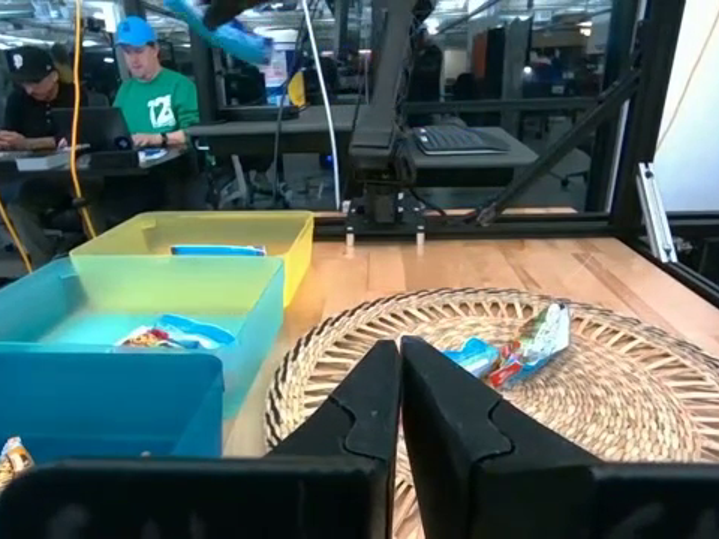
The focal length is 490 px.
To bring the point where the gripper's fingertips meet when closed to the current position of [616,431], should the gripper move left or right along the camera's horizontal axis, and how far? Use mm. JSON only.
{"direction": "right", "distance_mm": 171}

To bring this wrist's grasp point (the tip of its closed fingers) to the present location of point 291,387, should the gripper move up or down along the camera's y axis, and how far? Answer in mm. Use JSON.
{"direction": "down", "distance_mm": 76}

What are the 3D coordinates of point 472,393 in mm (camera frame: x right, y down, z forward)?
(18, 19, 76)

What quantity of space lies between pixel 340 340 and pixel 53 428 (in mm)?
243

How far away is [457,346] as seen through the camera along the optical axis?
44.6 cm

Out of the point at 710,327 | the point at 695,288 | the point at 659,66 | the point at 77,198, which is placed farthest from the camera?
the point at 77,198

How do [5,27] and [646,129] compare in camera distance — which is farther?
[5,27]

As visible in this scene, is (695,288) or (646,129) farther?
(646,129)

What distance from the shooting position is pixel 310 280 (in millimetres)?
623

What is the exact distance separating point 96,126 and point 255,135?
5.207 feet

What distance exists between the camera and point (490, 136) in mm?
1309

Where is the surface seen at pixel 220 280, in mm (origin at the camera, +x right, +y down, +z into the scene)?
(-150, 12, 520)

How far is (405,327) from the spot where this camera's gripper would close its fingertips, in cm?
38.2

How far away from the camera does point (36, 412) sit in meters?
0.351

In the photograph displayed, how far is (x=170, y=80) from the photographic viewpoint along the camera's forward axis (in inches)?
89.81

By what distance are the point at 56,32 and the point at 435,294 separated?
3.341 meters

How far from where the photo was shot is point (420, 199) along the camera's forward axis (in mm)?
827

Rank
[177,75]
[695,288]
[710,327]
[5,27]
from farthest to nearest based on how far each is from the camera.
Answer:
[5,27]
[177,75]
[695,288]
[710,327]

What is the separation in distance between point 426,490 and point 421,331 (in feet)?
1.326

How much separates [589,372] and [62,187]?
218.4cm

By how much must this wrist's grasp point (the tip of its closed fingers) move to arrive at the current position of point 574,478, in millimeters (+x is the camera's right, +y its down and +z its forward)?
(9, -4, -72)

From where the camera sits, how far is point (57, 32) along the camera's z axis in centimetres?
285.9

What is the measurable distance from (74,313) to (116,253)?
0.108 metres

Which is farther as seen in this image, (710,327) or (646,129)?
(646,129)

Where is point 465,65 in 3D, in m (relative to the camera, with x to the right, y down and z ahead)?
(0.755, -1.468, 3.505)

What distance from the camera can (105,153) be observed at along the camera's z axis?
78.79 inches

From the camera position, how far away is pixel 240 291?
0.523 m
